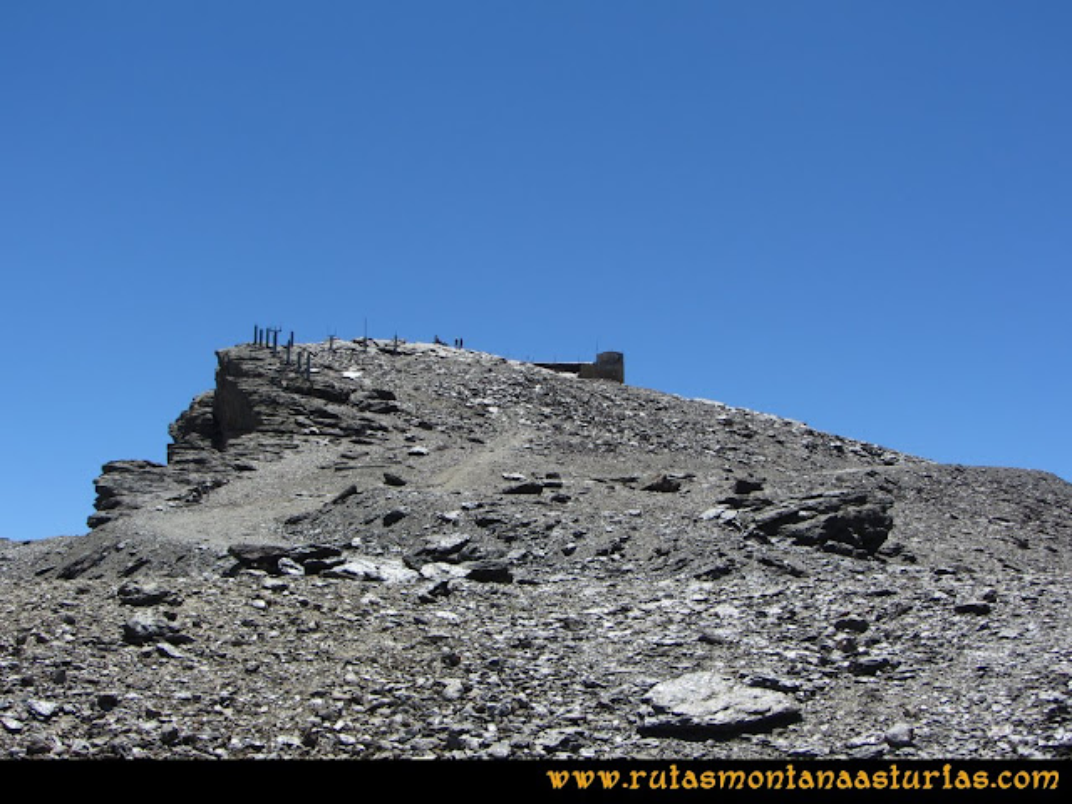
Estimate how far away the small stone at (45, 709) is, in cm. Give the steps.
Endpoints: (26, 702), (60, 708)
Actual size ≈ 35.0 cm
Apparent size = √((60 - 26)² + (708 - 702)²) = 35 px
Focal length ≈ 1380 px
Depth = focal length × actual size / apparent size = 1380 × 35.0 / 35 = 1380.0 cm
